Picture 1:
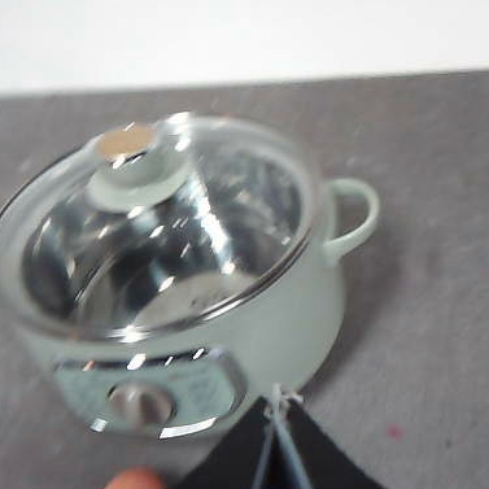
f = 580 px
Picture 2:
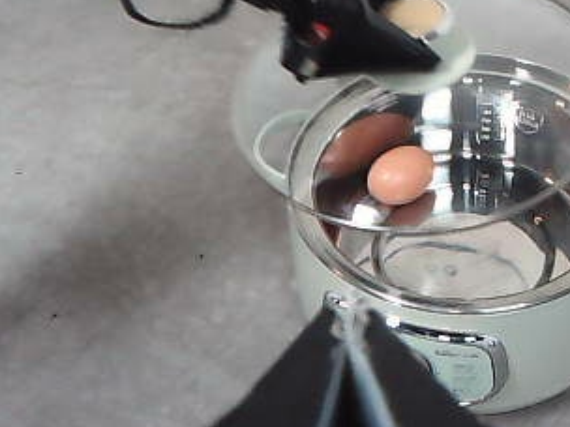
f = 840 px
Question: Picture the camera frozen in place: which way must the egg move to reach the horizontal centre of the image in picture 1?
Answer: right

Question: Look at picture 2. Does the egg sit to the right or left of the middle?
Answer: right

